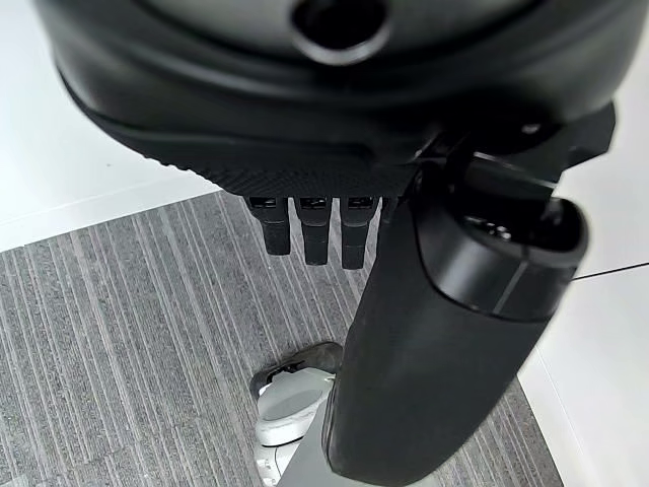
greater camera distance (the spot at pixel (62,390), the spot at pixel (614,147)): The spot at pixel (62,390)
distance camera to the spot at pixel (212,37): 45 mm
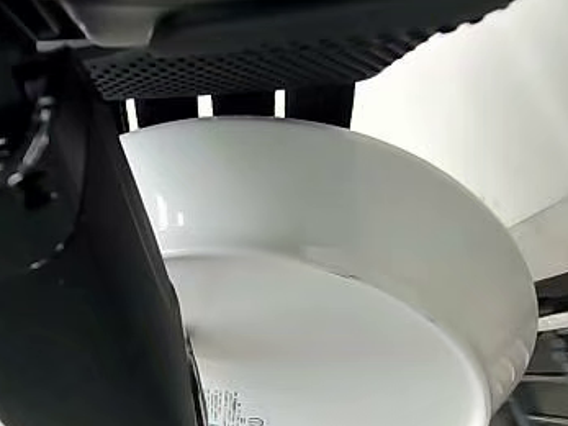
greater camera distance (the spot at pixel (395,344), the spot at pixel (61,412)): The spot at pixel (395,344)
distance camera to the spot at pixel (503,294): 157 mm
